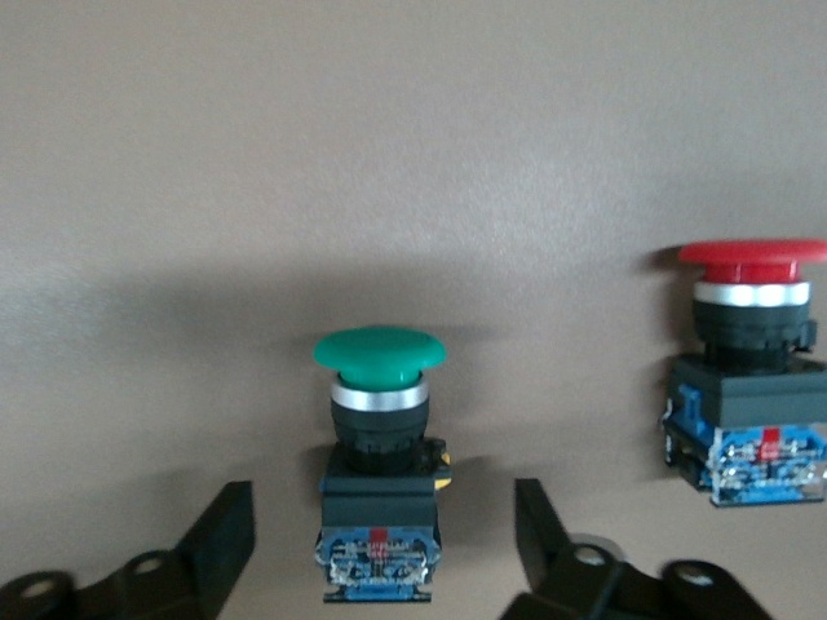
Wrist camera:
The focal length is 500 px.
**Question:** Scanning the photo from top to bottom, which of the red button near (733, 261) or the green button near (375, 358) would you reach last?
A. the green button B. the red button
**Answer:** A

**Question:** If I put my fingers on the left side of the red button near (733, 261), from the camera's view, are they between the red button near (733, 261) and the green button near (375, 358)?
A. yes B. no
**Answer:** A

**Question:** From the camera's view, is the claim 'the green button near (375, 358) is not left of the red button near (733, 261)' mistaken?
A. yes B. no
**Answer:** A

